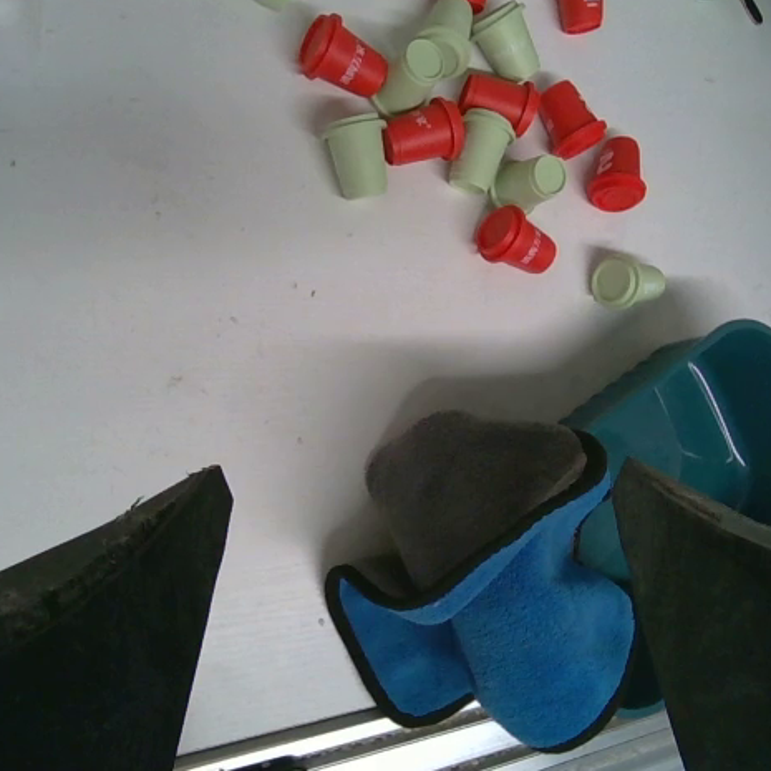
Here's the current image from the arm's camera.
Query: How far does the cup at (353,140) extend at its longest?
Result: That's around 43 mm.
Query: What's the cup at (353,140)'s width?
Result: Maybe 28 mm.
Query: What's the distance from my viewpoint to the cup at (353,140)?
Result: Roughly 353 mm from the viewpoint.
